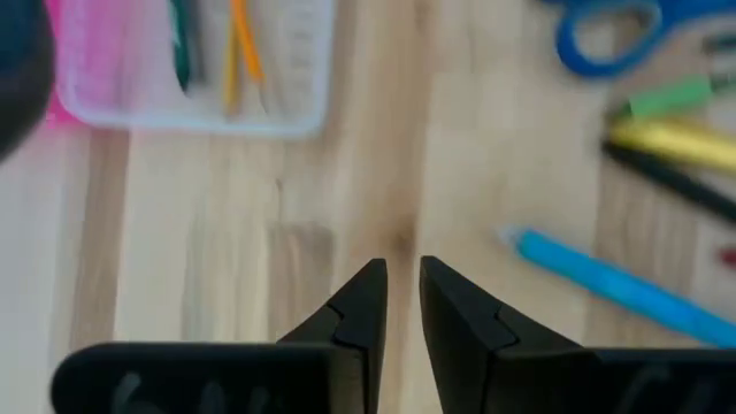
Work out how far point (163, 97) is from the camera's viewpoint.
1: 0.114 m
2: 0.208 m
2
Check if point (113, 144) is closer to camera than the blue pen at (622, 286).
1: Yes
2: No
2
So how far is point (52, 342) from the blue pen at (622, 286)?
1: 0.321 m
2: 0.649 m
1
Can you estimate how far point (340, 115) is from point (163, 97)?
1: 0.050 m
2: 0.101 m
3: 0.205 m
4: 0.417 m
2
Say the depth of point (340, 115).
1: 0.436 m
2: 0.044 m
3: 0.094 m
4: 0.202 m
4
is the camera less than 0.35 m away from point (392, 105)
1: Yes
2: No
1
